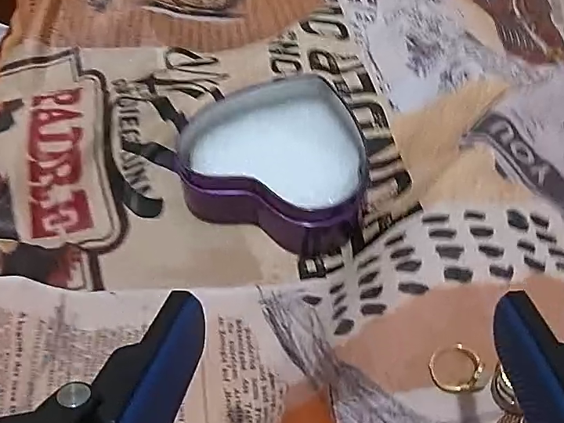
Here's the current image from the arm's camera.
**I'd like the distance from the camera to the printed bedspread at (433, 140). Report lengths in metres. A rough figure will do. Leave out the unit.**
0.28

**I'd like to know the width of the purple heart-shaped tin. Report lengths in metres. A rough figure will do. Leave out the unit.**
0.10

